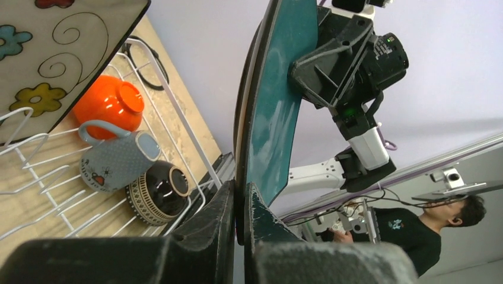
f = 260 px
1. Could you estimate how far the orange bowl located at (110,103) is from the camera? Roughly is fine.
0.36 m
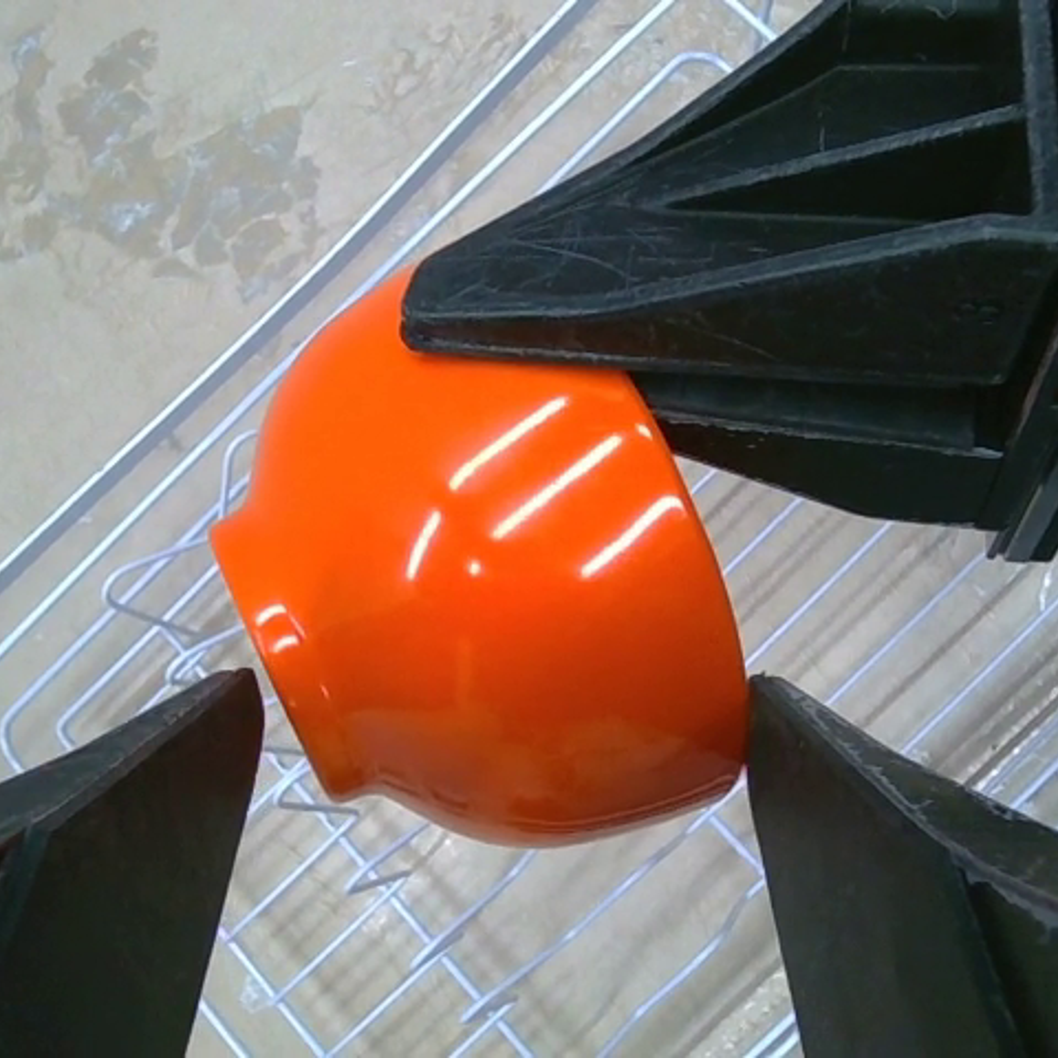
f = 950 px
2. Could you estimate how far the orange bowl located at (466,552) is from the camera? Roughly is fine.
0.12 m
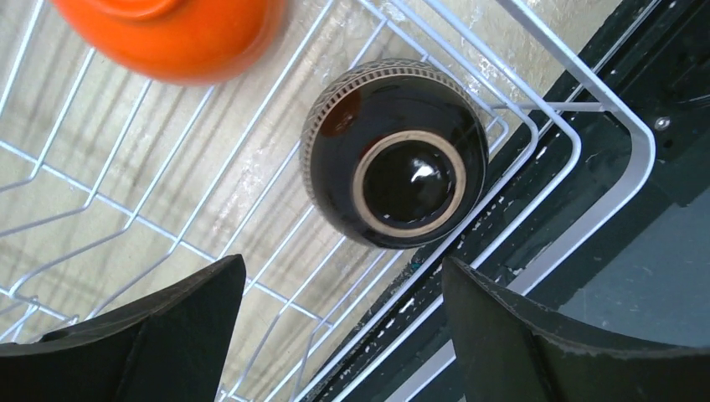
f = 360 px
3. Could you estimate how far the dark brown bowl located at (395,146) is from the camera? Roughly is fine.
0.16 m
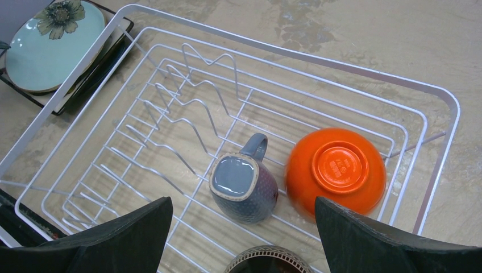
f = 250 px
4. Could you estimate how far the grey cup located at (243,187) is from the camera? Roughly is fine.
0.21 m
